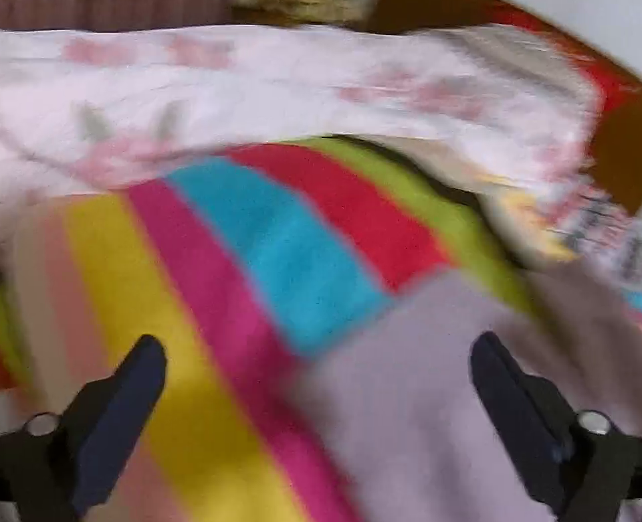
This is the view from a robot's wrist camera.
Camera distance of the spot at pixel (473, 108), in centimeters? Digits only.
Answer: 97.0
Camera distance of the spot at pixel (219, 368), in centimeters? Digits only.
Answer: 18.7
Camera distance of the wooden headboard at (623, 137), in centimeters? Digits only.
Answer: 111.2
Camera distance of the spot at pixel (142, 160), in centimeters? Digits only.
Answer: 43.2
Camera distance of the spot at pixel (544, 38), in centimeters? Digits only.
Answer: 105.6
Camera distance of the spot at pixel (305, 148), in centimeters? Digits only.
Answer: 34.0
Estimate depth: the spot at pixel (98, 11). Give it in centimeters. Digits only.
Answer: 121.0
how far is the spot at pixel (98, 11) from the wooden headboard at (623, 137) in real life
Give it in centimeters. Digits only.
Answer: 200.0
